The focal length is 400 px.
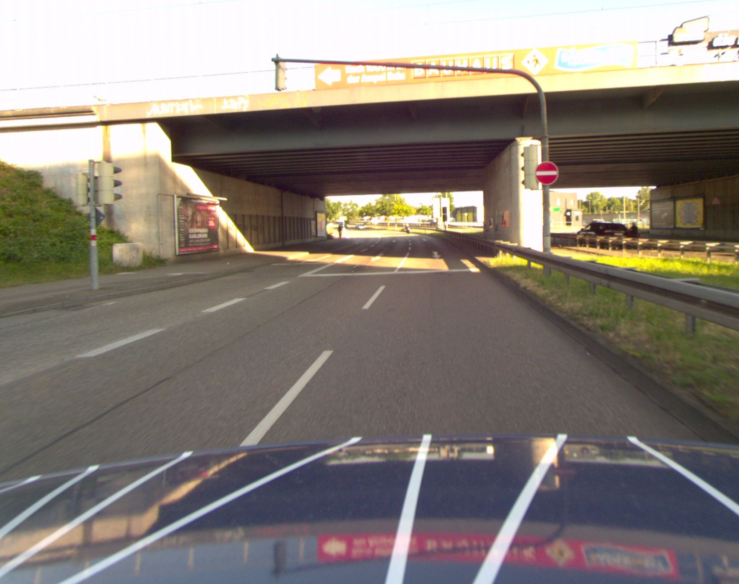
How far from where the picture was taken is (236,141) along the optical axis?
61.2 feet

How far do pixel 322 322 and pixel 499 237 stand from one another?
13191 mm

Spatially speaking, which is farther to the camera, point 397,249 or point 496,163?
point 397,249

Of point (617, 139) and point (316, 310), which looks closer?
point (316, 310)

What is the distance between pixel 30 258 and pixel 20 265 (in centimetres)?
61

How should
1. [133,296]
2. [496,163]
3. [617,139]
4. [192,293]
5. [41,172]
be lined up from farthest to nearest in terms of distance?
[41,172], [496,163], [617,139], [192,293], [133,296]

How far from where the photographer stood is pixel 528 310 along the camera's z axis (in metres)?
7.48

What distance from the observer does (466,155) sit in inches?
770

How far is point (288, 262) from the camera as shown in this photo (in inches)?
853

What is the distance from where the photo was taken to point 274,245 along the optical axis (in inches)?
1222

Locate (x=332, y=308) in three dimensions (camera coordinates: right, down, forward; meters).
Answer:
(-0.73, 0.32, 9.03)

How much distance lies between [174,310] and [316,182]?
2246cm

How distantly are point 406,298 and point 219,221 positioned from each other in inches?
651

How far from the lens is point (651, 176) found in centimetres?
2754

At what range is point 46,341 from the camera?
25.5 ft

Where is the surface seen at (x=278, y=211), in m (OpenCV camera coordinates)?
(-6.79, -6.29, 31.69)

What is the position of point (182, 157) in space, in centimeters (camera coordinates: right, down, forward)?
(-864, -642, 1963)

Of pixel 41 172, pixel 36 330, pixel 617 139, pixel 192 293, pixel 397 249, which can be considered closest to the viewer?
pixel 36 330

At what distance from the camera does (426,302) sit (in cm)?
916

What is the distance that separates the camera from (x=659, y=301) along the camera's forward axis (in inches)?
148

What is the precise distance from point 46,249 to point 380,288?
12.2m

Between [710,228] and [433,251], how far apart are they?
2367 cm

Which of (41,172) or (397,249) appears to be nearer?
(41,172)
